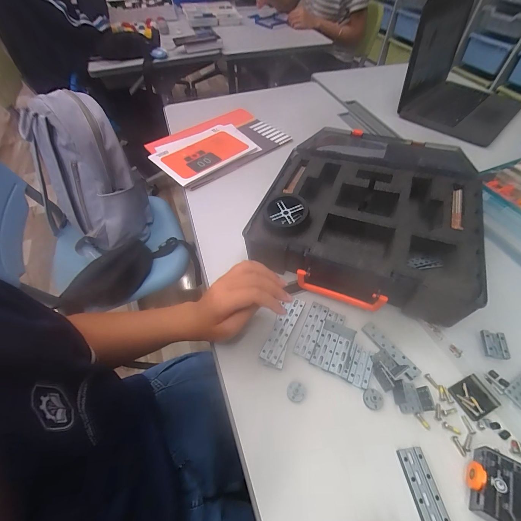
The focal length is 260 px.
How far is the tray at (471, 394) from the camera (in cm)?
30.7
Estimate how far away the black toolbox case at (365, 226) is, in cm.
43.2
